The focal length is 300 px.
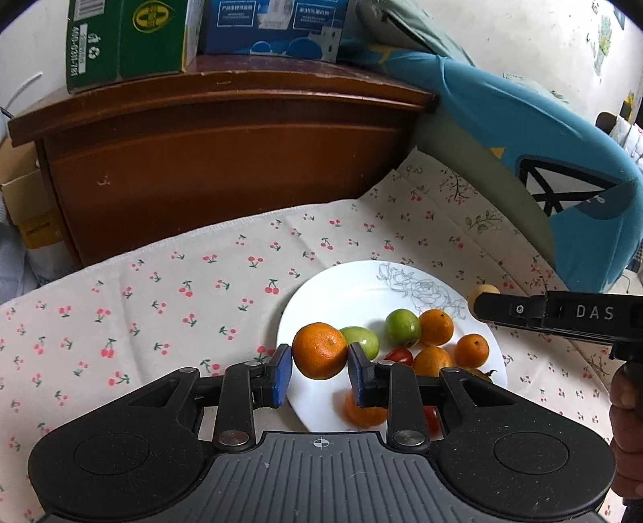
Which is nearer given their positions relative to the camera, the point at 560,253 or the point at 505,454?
the point at 505,454

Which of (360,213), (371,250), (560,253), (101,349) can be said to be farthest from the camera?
(360,213)

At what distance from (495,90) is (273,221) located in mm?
302

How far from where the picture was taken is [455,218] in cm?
33.1

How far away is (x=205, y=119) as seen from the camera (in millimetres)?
246

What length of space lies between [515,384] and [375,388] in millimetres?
217

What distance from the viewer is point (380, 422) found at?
0.18m

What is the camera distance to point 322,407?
0.19m

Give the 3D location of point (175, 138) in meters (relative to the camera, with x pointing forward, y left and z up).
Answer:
(0.244, 0.143, 0.136)

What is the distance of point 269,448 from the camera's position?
55 millimetres

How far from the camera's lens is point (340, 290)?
0.877ft

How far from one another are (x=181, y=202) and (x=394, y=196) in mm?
266

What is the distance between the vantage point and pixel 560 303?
0.372 ft

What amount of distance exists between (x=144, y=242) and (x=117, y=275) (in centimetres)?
8.6

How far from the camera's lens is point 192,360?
0.20 m

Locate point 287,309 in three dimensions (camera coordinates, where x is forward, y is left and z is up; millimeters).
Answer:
(235, 28, -25)

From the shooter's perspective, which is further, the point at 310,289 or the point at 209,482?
the point at 310,289

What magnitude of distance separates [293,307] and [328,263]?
79 millimetres

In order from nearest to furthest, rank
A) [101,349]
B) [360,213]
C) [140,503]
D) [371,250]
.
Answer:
[140,503] < [101,349] < [371,250] < [360,213]

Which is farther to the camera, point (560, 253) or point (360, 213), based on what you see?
point (360, 213)

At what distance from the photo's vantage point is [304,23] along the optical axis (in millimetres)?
361

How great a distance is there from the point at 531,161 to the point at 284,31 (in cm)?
42.1

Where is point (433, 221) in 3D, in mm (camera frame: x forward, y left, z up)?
(348, -135, 69)
